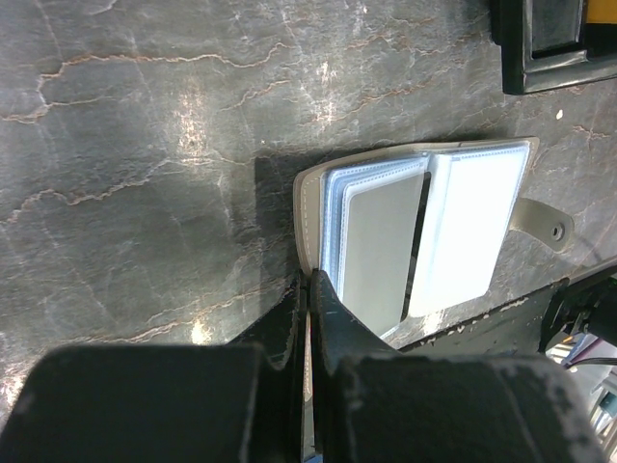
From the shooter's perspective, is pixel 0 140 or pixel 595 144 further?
pixel 595 144

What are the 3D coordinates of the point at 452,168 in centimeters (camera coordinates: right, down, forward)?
(6.3, -2.9, 17.3)

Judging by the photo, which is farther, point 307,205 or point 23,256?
point 307,205

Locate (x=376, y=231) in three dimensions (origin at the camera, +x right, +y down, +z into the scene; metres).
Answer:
(0.027, 0.000, 0.163)

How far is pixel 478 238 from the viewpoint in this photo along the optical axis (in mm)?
207

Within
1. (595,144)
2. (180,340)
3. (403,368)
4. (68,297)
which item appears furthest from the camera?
(595,144)

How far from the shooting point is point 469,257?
210 millimetres

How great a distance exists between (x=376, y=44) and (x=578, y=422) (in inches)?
5.71

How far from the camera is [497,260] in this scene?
10.77 inches

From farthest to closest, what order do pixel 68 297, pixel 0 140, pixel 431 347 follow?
pixel 431 347 → pixel 68 297 → pixel 0 140

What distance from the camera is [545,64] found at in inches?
5.66

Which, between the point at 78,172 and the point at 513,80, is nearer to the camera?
the point at 78,172

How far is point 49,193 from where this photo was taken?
0.346 ft

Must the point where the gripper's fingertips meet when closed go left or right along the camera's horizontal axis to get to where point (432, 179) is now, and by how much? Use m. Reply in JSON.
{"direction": "right", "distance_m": 0.056}

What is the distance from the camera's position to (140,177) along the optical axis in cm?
11.7

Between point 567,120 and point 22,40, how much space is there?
0.288m

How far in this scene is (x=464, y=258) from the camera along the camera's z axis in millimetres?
209

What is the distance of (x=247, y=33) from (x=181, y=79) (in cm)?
2.5

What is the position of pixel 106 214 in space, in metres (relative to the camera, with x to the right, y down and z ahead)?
(-0.064, -0.006, 0.116)

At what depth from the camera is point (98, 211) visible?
11.4 centimetres

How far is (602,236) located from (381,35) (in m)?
0.366

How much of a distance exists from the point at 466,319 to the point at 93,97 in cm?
27.2

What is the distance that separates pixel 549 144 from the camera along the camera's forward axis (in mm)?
248

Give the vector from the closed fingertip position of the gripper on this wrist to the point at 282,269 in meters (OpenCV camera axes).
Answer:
(-0.012, -0.004, 0.015)

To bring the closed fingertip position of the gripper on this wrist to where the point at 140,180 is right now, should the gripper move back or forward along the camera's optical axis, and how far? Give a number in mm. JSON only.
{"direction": "back", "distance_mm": 32}

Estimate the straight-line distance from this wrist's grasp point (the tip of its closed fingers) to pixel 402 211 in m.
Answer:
0.054

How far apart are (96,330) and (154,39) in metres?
0.096
